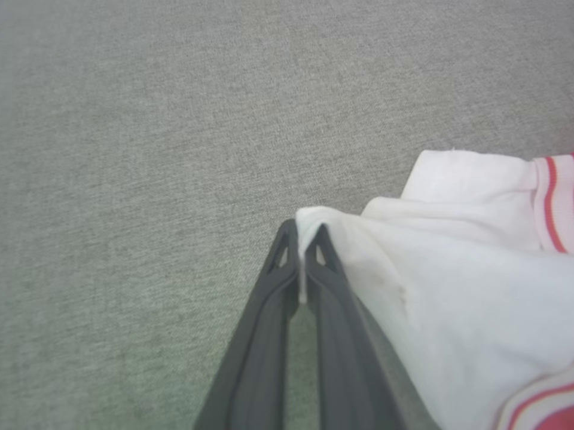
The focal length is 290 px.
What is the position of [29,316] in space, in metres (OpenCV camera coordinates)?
(-0.104, 0.041, 0.125)

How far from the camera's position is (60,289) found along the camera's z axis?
0.128m

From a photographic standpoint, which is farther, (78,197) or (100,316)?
(78,197)

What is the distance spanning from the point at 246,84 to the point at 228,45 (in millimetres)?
39

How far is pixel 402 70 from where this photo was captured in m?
0.159

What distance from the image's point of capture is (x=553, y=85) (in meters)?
0.144

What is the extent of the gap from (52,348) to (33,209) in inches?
2.65

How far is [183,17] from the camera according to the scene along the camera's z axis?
20.6cm

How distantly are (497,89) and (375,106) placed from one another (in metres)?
0.071

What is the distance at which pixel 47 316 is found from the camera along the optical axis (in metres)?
0.125

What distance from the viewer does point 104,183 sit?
0.148 m

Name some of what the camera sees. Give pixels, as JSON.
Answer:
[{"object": "white sleeve", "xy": [473, 287]}]

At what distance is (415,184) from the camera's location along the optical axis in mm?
127

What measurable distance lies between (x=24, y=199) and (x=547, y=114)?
0.890 ft

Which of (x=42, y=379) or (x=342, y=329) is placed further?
(x=42, y=379)

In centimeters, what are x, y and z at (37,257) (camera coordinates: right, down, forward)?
(-10.9, 1.9, 13.5)

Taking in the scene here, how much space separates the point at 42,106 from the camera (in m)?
0.179

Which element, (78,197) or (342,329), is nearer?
(342,329)
